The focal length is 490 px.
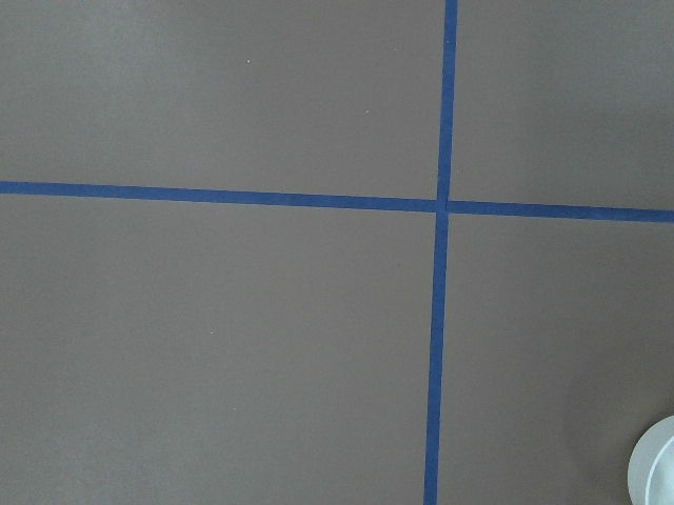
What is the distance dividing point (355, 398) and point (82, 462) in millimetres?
224

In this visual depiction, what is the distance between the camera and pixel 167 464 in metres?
0.39

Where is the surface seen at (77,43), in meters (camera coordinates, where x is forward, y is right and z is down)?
(0.402, -0.214, -0.175)

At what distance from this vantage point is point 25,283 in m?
0.40

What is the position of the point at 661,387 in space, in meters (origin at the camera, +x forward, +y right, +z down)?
(0.372, 0.248, 0.102)

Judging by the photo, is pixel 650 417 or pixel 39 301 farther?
pixel 39 301

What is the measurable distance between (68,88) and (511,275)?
388mm

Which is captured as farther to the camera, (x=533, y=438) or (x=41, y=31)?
(x=41, y=31)

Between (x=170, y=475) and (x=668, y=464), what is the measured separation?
1.257ft

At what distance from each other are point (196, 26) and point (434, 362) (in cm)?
33.1

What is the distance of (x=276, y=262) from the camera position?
1.275 feet

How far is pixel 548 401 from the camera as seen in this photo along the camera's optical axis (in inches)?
14.79

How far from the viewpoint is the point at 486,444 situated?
0.38 m

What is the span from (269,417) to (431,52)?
317mm

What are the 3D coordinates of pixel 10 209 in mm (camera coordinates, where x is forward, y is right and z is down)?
(400, -268, -37)

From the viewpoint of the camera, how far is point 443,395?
1.244 feet

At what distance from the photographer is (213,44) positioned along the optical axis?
0.40m

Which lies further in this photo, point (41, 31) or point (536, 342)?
point (41, 31)

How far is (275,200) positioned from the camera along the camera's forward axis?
1.280 feet

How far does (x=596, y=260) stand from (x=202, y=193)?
0.31 m

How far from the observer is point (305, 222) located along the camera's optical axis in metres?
0.39
